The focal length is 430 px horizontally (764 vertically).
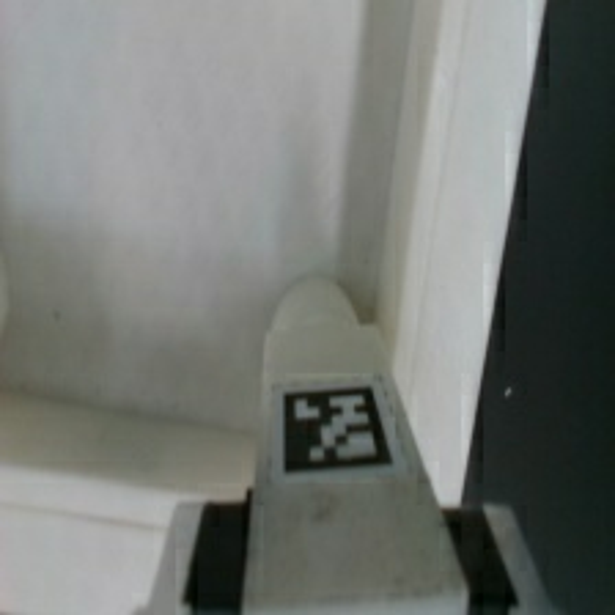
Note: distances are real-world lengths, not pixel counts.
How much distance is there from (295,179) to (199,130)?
0.032 metres

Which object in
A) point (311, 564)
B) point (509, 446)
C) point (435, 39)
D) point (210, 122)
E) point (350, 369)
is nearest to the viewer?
point (311, 564)

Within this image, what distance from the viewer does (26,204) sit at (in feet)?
0.449

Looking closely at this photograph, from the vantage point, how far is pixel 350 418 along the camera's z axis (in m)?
0.084

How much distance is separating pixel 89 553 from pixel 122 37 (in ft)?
0.288

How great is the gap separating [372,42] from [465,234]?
0.151 feet

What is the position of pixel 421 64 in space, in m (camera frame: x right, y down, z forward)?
(0.032, -0.039, 0.126)

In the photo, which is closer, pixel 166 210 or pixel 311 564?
pixel 311 564

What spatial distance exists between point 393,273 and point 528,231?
57 mm

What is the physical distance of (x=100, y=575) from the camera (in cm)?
13.1

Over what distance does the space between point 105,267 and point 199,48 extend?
5.1cm

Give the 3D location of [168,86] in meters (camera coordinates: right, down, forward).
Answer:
(-0.045, -0.038, 0.135)

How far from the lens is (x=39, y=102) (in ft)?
0.435

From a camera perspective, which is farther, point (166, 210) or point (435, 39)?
point (166, 210)

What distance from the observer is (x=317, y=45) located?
0.138m

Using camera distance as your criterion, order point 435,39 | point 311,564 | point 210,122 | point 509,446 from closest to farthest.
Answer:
point 311,564 → point 435,39 → point 210,122 → point 509,446

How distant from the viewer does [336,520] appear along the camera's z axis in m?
0.066

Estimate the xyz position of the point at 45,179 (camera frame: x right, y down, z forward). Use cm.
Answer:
(-8.4, -2.2, 13.6)

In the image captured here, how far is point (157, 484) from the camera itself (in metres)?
0.129

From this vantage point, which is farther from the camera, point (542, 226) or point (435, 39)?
point (542, 226)

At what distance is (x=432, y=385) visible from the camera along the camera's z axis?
0.132m

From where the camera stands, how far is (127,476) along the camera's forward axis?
0.129 m
